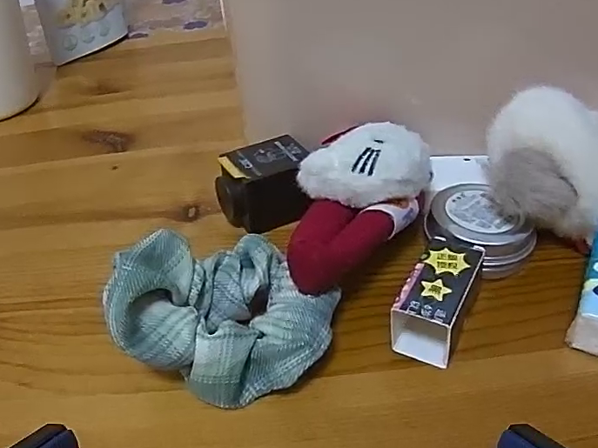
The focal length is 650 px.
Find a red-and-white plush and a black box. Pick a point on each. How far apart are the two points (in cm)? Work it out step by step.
Red-and-white plush: pixel (357, 203), depth ≈ 27.4 cm
Black box: pixel (261, 181), depth ≈ 30.2 cm
Difference across the image ≈ 4.4 cm
Depth difference = 30.2 - 27.4 = 2.8 cm
Total distance = √(difference across the image² + depth difference²) = √(4.4² + 2.8²) = 5.2 cm
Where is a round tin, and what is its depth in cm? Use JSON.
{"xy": [479, 229], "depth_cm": 28.1}
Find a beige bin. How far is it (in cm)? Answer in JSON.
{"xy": [466, 29], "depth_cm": 28.6}
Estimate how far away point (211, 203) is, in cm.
34.2
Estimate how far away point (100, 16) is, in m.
0.53
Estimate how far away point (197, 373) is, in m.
0.23
